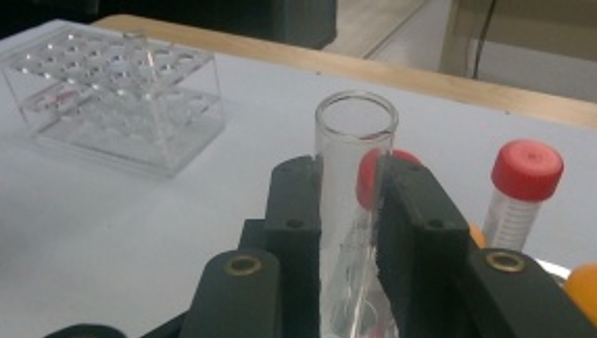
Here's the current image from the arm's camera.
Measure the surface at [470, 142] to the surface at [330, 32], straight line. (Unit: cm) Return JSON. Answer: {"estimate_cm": 192.8}
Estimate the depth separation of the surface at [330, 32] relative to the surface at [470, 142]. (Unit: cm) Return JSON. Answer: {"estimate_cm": 182.2}
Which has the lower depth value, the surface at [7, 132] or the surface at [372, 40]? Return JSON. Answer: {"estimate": "surface at [7, 132]"}
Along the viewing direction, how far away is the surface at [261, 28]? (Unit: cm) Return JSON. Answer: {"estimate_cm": 165.5}
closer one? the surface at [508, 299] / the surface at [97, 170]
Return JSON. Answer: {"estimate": "surface at [508, 299]"}
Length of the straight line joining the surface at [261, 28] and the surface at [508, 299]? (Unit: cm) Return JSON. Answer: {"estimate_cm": 168.1}
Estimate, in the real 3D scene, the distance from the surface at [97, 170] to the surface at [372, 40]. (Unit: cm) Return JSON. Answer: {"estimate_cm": 225.6}
